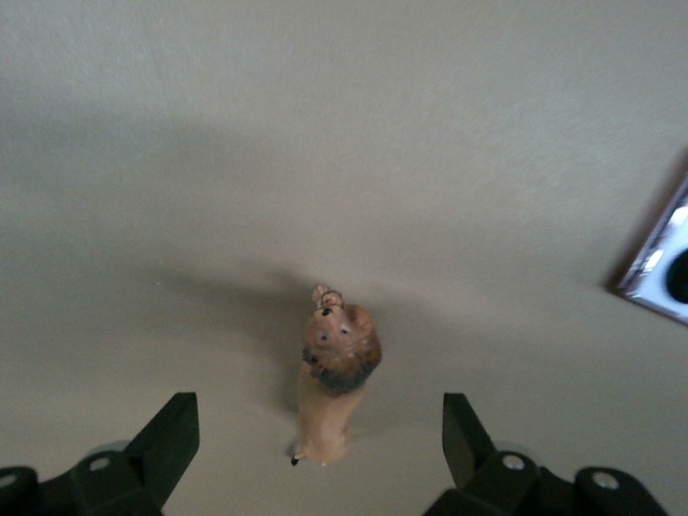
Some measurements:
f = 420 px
**Could you estimate how far the surface at (343,208) is from the camera?**
The surface at (343,208) sits about 21.4 cm away.

**Measure the straight-line distance from the surface at (343,208) to the surface at (88,303).**
They're about 14.8 cm apart.

**What's the range from the camera to the surface at (315,491)?**
Close to 25.9 cm.

**Which lies at a shorter distance from the camera: the surface at (516,498) or the surface at (346,216)?**
The surface at (516,498), by the look of it.

**What's the range from the camera to the surface at (629,43)?**
19.6 cm from the camera.

**I'm checking: the surface at (88,303) further than 40 cm from the camera?**
No.

**What's the depth to the surface at (579,469)?**
It's roughly 26.0 cm from the lens.

